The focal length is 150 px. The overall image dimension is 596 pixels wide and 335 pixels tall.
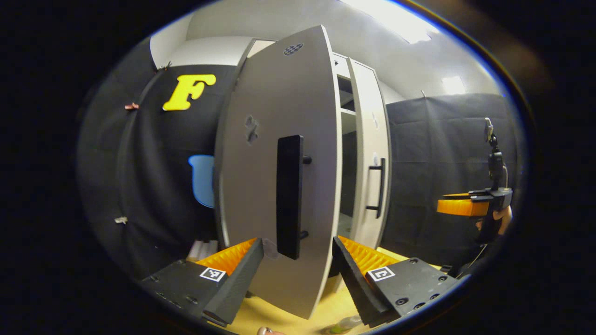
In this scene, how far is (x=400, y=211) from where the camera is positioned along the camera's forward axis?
92.7 centimetres

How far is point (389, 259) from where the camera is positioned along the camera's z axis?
0.258ft

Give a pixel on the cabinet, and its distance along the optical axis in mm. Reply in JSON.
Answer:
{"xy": [347, 139], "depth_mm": 669}

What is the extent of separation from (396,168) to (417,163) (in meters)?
0.188

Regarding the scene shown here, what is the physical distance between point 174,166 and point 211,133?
295 millimetres

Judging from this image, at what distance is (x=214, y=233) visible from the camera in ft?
2.294

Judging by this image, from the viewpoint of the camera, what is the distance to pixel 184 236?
2.023 ft

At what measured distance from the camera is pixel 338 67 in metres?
0.413

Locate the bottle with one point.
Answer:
(345,324)

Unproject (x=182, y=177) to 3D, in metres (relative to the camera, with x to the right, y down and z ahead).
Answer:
(-0.617, 0.054, 0.631)

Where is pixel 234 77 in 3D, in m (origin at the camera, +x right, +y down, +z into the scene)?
(-0.185, -0.306, 0.333)

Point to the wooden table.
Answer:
[321,311]

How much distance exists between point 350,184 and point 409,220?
74.4 cm

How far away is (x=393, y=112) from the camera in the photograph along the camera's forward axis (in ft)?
3.217

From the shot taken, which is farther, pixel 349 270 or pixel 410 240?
pixel 410 240

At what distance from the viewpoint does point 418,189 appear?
32.10 inches

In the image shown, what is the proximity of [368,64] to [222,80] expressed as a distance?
6.605 feet

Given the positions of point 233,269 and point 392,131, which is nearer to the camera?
point 233,269

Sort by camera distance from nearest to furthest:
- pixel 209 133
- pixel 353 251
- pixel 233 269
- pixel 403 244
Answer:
1. pixel 233 269
2. pixel 353 251
3. pixel 209 133
4. pixel 403 244

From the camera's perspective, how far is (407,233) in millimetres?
826
